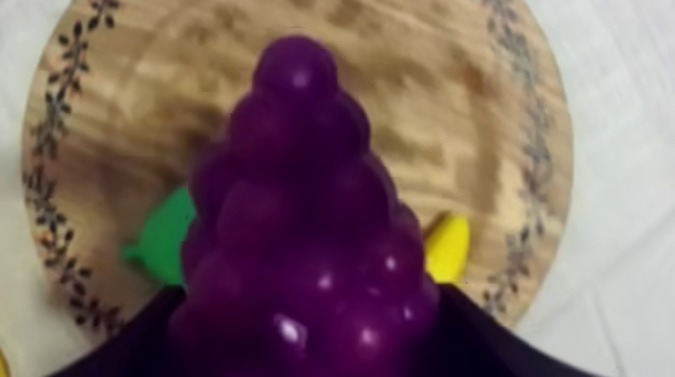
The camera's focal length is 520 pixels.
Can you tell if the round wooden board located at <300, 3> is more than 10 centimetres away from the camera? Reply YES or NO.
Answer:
YES.
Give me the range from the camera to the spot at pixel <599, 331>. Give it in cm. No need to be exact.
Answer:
31
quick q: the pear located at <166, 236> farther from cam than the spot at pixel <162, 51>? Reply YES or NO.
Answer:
NO.
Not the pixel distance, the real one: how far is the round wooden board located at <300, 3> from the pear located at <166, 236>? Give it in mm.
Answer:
150
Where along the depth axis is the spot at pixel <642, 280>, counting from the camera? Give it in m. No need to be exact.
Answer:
0.31
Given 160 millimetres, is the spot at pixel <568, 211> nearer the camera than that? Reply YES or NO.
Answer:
NO.
